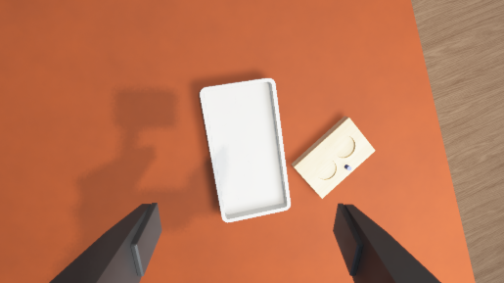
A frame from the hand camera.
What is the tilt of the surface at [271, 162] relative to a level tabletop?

Approximately 0°.

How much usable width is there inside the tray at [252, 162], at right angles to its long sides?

Approximately 80 millimetres.

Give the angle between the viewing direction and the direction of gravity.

Approximately 16°.

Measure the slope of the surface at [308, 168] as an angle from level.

Approximately 0°.

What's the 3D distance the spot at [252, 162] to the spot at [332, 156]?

Approximately 103 millimetres.

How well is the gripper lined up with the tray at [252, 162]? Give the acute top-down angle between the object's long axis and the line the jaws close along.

Approximately 81°.

